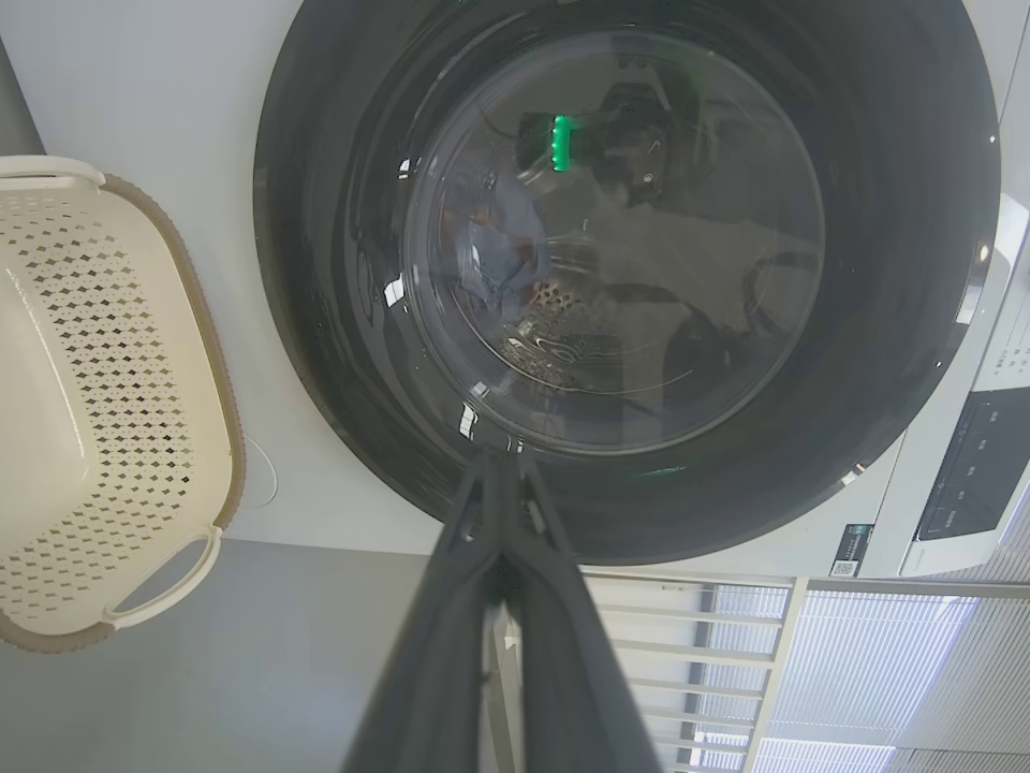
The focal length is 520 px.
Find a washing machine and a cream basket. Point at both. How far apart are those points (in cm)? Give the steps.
Washing machine: pixel (700, 248), depth ≈ 34.3 cm
Cream basket: pixel (37, 441), depth ≈ 40.4 cm
Difference across the image ≈ 52.5 cm
Depth difference = 40.4 − 34.3 = 6.1 cm
Total distance = √(difference across the image² + depth difference²) = √(52.5² + 6.1²) = 52.9 cm
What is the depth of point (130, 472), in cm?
44.0
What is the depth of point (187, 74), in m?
0.342
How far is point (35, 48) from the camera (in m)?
0.350
